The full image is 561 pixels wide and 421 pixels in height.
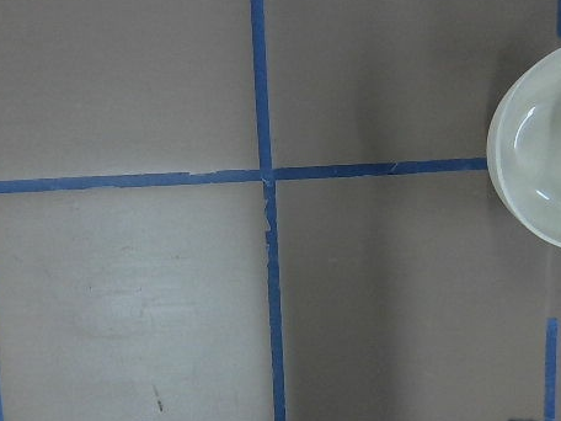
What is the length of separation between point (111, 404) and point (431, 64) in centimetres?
38.8

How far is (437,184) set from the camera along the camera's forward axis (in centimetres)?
47.2

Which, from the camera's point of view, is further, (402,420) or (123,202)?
(402,420)

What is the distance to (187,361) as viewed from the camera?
482 mm

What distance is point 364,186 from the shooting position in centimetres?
47.0

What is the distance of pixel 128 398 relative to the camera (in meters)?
0.48

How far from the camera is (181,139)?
0.46 meters

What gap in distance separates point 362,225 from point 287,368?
139 mm

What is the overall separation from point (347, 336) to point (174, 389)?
156 mm

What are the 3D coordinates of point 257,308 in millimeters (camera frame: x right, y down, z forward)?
(-19, 83, 479)

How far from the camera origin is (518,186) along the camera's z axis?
466mm

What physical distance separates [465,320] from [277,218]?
18.5 cm

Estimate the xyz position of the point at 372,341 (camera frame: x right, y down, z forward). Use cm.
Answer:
(7.9, 11.3, 48.7)

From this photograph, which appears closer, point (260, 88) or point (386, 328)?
point (260, 88)

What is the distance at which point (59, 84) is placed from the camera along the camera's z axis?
45.0 centimetres

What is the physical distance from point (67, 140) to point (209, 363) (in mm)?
217

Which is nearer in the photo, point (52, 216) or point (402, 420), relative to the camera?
point (52, 216)

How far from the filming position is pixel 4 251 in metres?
0.46

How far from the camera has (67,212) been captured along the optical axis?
46.2 cm

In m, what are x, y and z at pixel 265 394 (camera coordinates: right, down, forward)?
(-0.013, 0.159, 0.489)

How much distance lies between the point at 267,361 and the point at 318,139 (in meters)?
0.19
